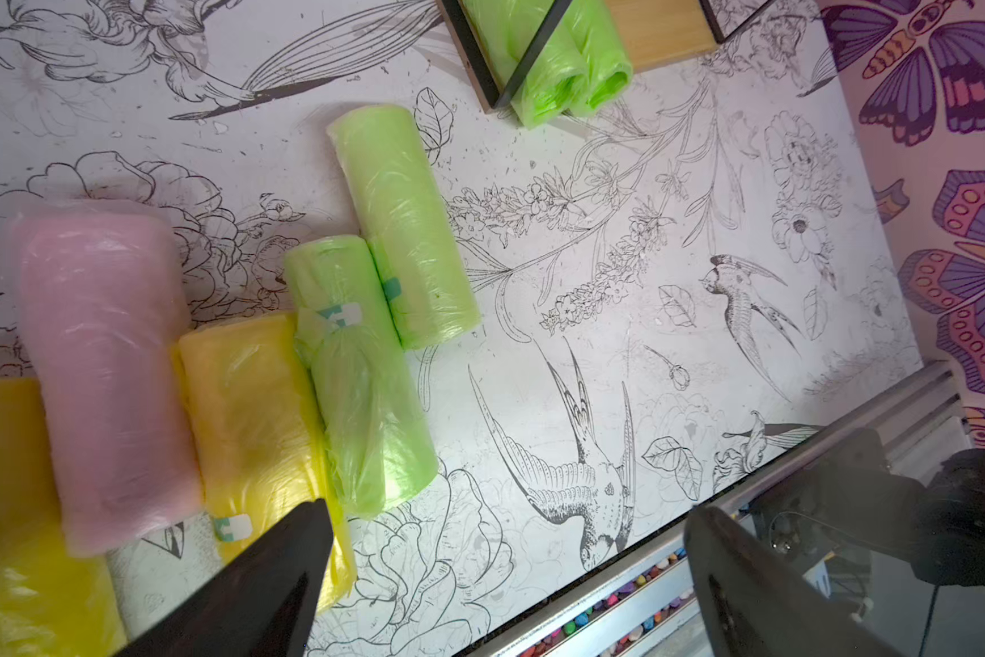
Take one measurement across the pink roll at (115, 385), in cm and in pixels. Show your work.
True size ≈ 13.6 cm
Edge pixels: (82, 202), (142, 534)
Size in pixels = √((142 − 82)² + (534 − 202)²) = 337 px
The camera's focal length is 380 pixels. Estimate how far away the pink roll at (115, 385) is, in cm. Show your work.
Distance from the camera = focal length × true size ÷ size in pixels = 380 × 13.6 ÷ 337 = 15.3 cm
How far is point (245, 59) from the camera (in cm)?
23.8
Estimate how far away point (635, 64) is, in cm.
35.2
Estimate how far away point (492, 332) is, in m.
0.27
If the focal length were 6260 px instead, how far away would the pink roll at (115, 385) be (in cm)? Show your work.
Distance from the camera = focal length × true size ÷ size in pixels = 6260 × 13.6 ÷ 337 = 252.6 cm
